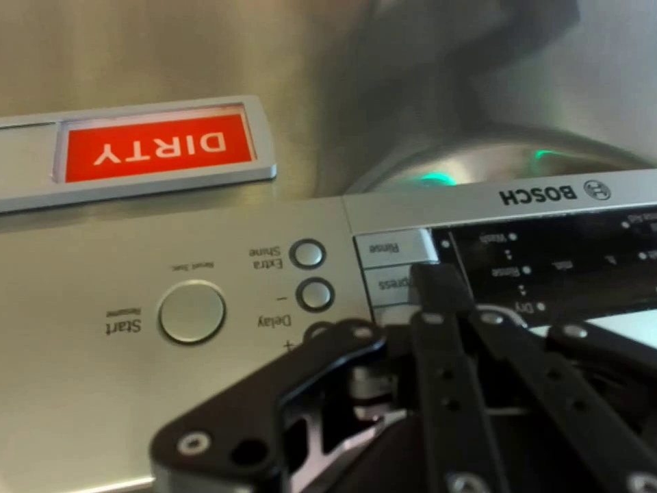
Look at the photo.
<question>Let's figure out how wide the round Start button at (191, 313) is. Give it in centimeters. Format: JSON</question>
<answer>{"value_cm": 2.1}</answer>
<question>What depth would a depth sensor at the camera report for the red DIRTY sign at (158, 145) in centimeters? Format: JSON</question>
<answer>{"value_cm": 21.0}</answer>
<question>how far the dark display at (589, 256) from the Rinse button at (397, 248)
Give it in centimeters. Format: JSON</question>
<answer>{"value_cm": 7.7}</answer>
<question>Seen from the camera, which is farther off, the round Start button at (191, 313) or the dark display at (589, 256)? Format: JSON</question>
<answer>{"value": "dark display"}</answer>
